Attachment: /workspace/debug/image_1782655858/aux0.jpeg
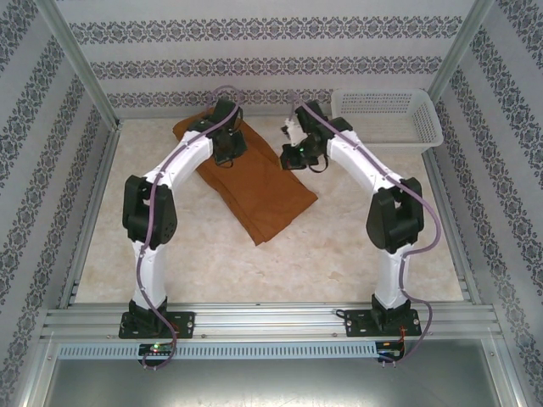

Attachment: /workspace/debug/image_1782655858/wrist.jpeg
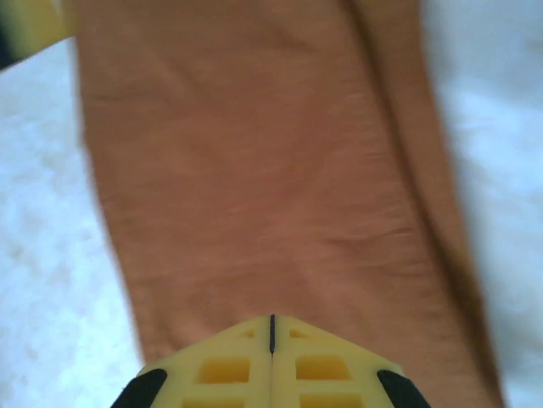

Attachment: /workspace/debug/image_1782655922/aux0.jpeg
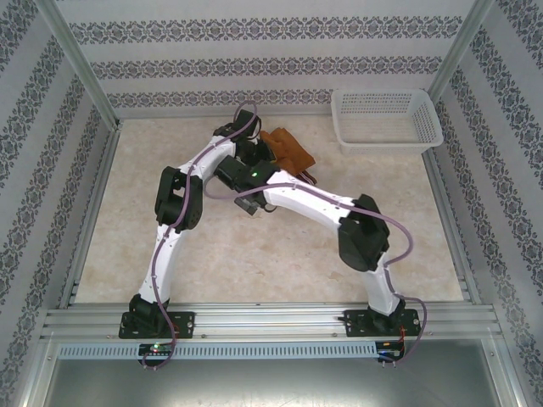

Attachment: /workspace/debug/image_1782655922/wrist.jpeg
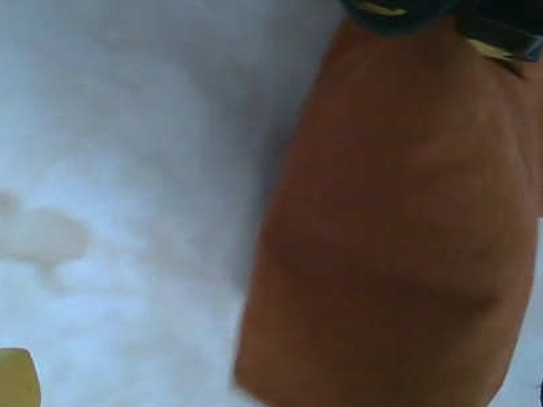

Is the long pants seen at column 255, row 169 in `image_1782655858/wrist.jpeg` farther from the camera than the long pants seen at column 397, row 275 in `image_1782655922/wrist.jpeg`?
yes
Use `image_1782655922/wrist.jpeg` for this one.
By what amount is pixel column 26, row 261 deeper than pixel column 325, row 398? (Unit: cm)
2.6 centimeters
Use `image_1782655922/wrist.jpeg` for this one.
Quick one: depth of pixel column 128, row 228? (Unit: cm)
21.1 centimeters
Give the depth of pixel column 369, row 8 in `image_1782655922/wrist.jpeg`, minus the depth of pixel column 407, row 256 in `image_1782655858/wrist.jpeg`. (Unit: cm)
-2.9 centimeters
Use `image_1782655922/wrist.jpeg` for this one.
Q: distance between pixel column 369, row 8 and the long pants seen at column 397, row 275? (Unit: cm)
8.9 centimeters
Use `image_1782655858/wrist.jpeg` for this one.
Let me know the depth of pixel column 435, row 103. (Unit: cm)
19.5 centimeters
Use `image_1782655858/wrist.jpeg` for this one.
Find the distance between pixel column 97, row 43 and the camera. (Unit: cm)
29.2 centimeters
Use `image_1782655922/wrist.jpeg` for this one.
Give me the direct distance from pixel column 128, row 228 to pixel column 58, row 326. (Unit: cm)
4.4 centimeters
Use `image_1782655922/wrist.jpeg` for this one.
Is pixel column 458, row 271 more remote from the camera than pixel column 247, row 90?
no
